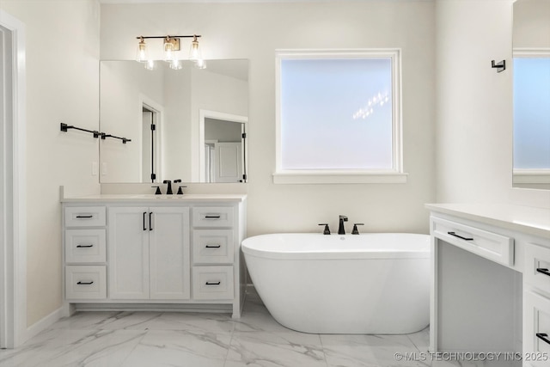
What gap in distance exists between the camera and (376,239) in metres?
2.91

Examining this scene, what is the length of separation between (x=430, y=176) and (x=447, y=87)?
0.76m

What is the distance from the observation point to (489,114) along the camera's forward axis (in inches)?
89.9

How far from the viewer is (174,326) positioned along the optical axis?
240 centimetres

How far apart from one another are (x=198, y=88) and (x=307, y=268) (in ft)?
6.12

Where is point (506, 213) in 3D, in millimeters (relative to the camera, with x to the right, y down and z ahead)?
(1061, 138, 1595)

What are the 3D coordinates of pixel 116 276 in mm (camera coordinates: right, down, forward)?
(-1160, 679, 2547)

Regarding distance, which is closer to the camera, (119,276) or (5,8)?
(5,8)

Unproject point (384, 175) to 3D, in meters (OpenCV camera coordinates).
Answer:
(0.96, -0.07, 3.04)

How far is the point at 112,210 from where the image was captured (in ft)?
8.36

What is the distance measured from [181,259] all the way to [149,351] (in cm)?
66

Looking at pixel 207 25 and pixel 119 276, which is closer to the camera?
pixel 119 276

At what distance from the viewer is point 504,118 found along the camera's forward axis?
2129 millimetres

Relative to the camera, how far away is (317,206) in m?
3.07

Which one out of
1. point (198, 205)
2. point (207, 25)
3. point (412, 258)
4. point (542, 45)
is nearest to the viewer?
point (542, 45)

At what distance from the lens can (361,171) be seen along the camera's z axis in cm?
310

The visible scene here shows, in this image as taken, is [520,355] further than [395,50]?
No

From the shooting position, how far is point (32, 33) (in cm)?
223

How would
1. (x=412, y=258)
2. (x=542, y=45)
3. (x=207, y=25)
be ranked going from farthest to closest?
(x=207, y=25), (x=412, y=258), (x=542, y=45)

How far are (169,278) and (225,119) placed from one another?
139cm

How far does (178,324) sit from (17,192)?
4.32 ft

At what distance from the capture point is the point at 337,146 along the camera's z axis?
3.19 m

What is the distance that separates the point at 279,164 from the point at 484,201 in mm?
1595
